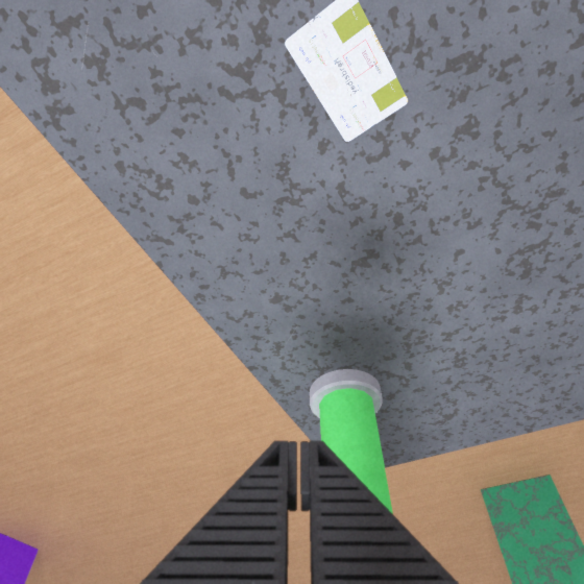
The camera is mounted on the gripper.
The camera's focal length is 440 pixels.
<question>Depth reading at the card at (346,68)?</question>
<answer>About 12.2 inches.</answer>
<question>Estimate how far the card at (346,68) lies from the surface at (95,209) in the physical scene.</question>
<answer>About 39.7 inches.</answer>
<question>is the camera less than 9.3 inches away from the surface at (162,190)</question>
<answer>No.</answer>
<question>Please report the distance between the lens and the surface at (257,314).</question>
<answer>About 18.4 inches.</answer>
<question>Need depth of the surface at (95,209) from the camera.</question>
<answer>About 45.2 inches.</answer>
